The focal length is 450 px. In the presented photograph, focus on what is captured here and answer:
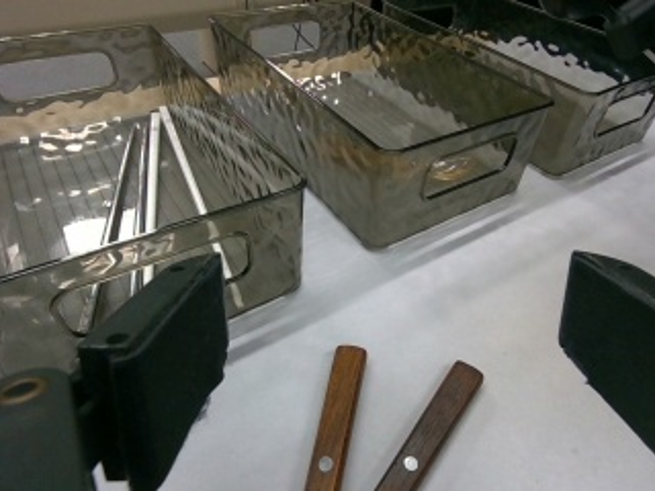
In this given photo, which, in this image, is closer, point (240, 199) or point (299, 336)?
point (299, 336)

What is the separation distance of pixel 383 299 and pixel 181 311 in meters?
0.20

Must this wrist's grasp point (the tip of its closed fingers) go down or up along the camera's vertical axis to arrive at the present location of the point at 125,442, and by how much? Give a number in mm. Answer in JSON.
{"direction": "down", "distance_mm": 21}

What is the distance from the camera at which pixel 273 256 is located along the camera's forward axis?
0.773 ft

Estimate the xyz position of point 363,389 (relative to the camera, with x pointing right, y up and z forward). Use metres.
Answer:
(0.018, -0.072, 0.220)

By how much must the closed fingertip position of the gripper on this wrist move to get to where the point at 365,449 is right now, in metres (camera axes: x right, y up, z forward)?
(-0.001, -0.084, 0.087)

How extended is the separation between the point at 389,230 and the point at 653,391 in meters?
0.22

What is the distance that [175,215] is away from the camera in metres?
0.31

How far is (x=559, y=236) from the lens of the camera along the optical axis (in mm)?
310

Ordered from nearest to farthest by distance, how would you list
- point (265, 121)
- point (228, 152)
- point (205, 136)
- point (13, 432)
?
point (13, 432)
point (228, 152)
point (205, 136)
point (265, 121)

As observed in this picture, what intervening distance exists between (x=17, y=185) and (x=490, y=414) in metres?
0.34

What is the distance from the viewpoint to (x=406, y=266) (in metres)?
0.28

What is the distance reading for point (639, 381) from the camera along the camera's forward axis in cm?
7.1

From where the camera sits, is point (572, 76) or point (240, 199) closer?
point (240, 199)

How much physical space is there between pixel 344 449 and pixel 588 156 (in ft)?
1.08

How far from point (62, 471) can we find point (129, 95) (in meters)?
0.41

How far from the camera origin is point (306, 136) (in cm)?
31.1

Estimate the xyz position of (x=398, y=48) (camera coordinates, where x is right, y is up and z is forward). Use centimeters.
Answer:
(6.8, 18.9, 42.1)

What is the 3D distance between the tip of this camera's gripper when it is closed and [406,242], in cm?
19.2

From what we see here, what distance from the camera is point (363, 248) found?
0.29 m

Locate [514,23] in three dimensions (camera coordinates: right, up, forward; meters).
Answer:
(0.220, 0.261, 0.504)

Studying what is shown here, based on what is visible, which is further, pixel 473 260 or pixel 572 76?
pixel 572 76

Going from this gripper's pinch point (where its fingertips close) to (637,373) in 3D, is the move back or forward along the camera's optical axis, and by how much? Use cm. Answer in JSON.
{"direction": "back", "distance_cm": 4.1}

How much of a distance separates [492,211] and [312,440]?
216mm

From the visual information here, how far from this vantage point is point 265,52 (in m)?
0.44

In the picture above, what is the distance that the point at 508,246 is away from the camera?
0.30 metres

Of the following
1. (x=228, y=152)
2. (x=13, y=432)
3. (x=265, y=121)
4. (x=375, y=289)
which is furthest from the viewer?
(x=265, y=121)
